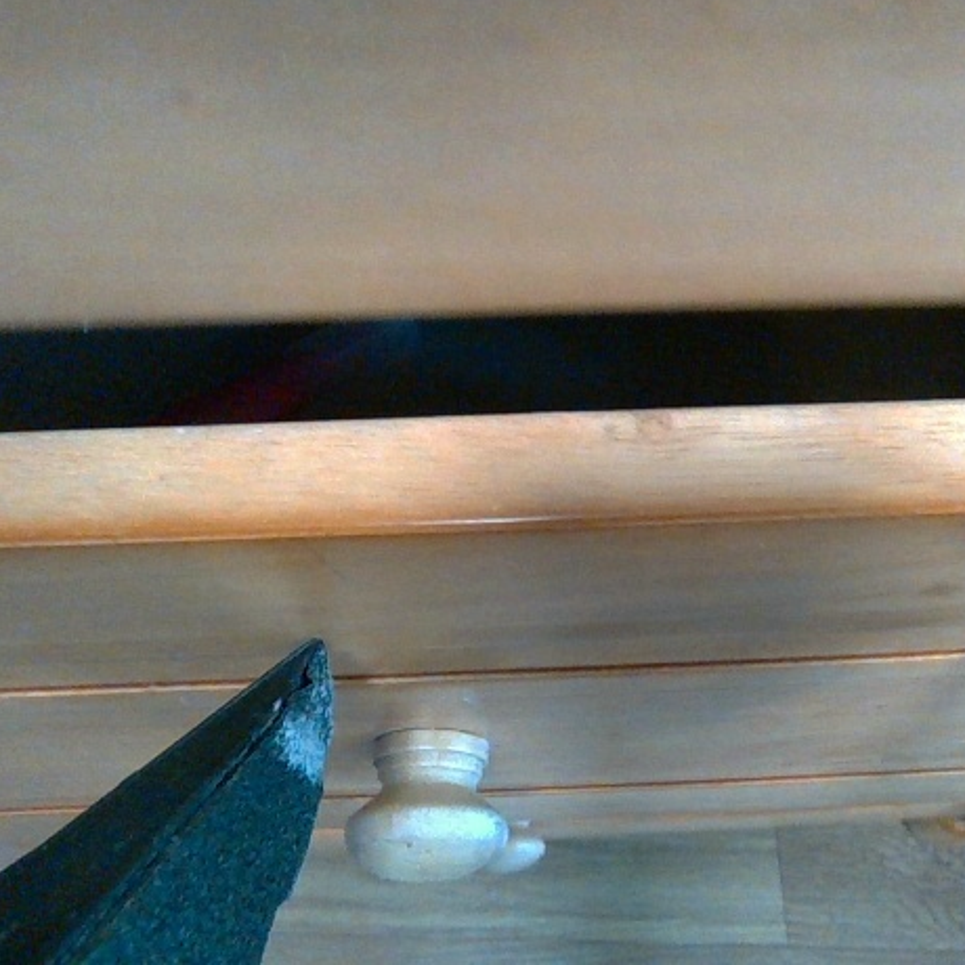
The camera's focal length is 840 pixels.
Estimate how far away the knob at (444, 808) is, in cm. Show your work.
Physical size ≈ 2.0 cm
Edge pixels: (444, 728), (444, 880)
Apparent size = 880 - 728 = 152 px
Depth = focal length × physical size / apparent size = 840 × 2.0 / 152 = 11.1 cm
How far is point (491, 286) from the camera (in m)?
0.08
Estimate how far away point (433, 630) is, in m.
0.10
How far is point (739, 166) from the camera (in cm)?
6.7
